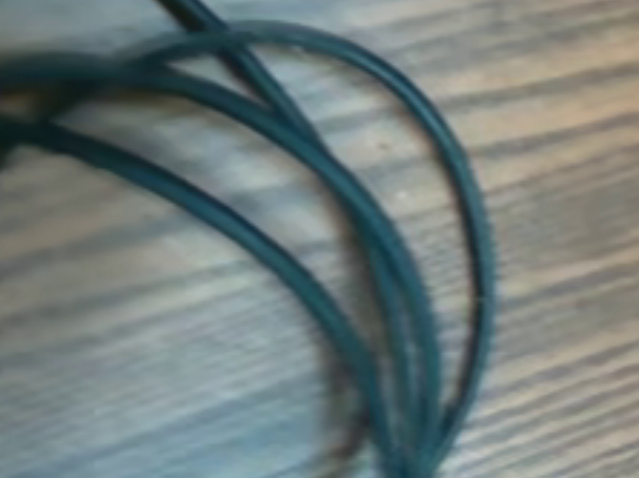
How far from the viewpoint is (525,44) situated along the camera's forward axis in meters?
0.166

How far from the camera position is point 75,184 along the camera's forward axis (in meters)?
0.150

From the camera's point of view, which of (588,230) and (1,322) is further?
(588,230)

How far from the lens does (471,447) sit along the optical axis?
0.177 m

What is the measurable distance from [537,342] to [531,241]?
20 millimetres

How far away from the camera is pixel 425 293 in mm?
169

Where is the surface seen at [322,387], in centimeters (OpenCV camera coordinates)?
(0.1, 2.7, 16.7)

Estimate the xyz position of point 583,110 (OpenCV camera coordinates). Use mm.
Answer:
(49, -24, 171)

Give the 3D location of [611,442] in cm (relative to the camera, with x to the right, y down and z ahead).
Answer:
(5.9, 4.1, 18.5)

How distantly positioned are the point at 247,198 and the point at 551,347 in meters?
0.066

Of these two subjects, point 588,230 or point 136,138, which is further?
point 588,230

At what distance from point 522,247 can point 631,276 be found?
25 millimetres

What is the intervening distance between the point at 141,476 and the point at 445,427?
0.056 metres

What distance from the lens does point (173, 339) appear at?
0.159 meters

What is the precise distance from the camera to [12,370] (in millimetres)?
153

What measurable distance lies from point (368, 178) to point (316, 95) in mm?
17

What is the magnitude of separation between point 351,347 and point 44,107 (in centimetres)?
6.5

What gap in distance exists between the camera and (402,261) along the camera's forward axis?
16.6 centimetres

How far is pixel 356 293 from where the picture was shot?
0.544ft

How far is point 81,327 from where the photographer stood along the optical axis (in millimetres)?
154
